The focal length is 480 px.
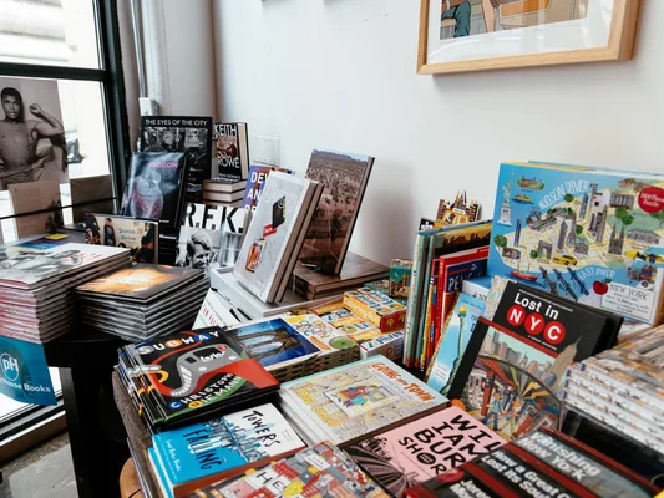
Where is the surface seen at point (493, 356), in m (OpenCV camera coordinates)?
(0.28, 0.19, 0.85)

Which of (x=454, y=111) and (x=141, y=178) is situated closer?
(x=454, y=111)

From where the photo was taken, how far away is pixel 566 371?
2.27 feet

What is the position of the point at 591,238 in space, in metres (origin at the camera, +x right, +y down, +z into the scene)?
(0.47, -0.02, 0.88)

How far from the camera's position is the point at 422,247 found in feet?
3.31

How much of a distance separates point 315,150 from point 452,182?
49 cm

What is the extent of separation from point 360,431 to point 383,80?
1.05 metres

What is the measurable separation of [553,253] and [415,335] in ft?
1.09

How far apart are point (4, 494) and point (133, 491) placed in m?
1.30

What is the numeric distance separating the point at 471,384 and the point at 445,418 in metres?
0.09

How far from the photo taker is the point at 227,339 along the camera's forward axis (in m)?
1.04

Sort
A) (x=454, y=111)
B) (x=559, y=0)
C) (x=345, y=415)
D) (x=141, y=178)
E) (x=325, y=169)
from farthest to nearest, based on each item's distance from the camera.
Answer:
(x=141, y=178), (x=325, y=169), (x=454, y=111), (x=559, y=0), (x=345, y=415)

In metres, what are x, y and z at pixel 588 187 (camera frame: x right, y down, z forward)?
(0.46, -0.11, 0.87)

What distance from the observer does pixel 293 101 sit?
1.81 metres

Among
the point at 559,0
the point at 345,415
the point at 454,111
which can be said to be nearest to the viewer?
the point at 345,415

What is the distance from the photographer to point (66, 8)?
6.61 ft

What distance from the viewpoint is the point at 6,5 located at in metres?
1.86

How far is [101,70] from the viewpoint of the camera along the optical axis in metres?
2.15

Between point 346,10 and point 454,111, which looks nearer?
point 454,111

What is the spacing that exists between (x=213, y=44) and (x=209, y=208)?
3.26 ft

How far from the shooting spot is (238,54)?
2098mm

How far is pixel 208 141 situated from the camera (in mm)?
1906
